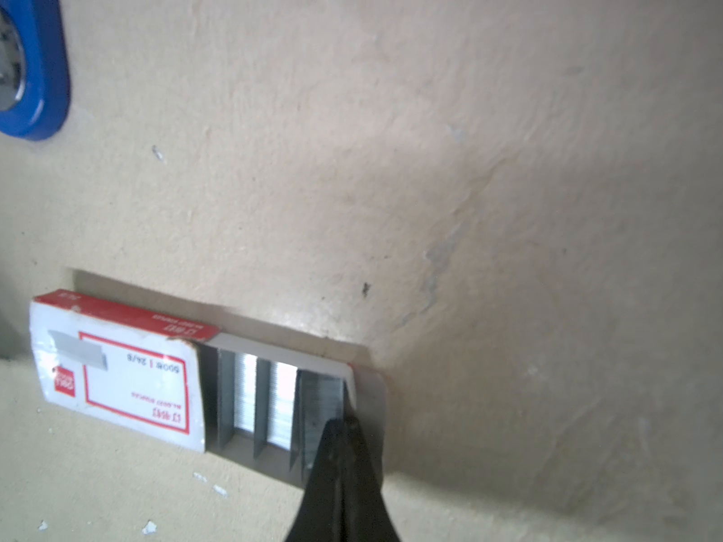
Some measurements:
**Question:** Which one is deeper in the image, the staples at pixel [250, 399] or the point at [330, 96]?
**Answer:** The staples at pixel [250, 399].

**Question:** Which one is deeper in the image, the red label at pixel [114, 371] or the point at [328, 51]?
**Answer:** The red label at pixel [114, 371].

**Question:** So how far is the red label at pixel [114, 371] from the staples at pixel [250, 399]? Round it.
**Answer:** 5 centimeters

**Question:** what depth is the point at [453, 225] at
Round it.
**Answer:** It's roughly 8 centimeters from the lens.

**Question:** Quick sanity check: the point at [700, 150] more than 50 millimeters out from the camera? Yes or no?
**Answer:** yes

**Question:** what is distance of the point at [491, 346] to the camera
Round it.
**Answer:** Approximately 8 centimeters.

